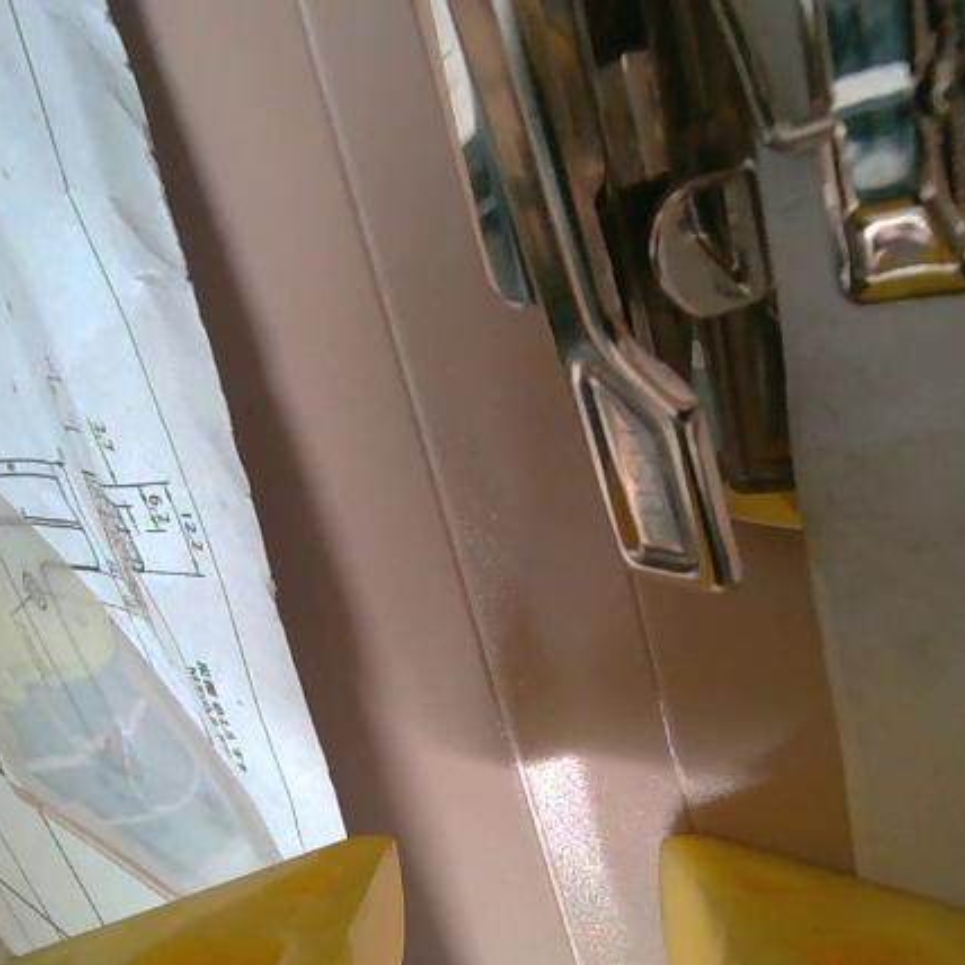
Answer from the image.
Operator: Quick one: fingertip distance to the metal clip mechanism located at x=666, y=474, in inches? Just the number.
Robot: 2.0
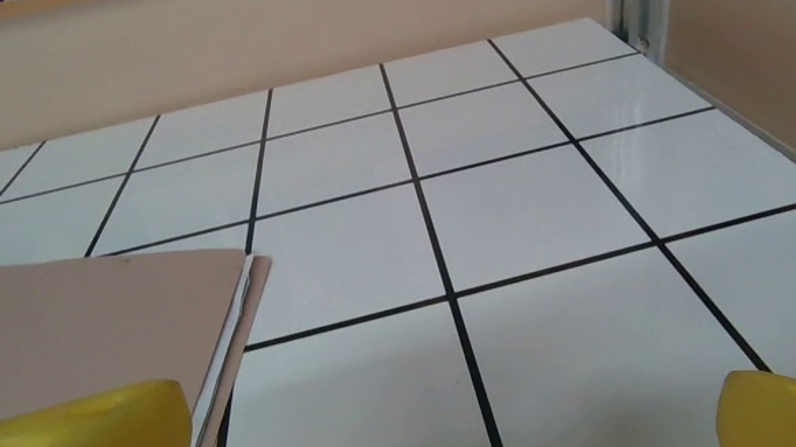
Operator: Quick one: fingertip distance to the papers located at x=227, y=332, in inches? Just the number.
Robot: 7.2
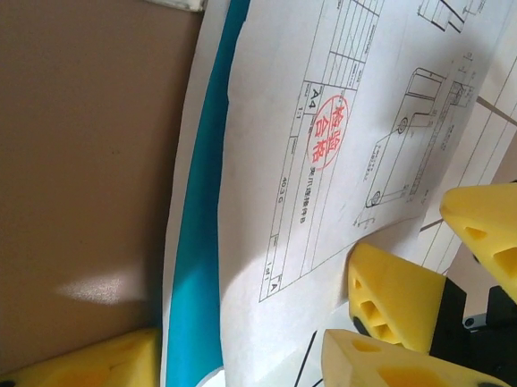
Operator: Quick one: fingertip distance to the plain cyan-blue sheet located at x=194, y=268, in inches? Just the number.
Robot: 1.0
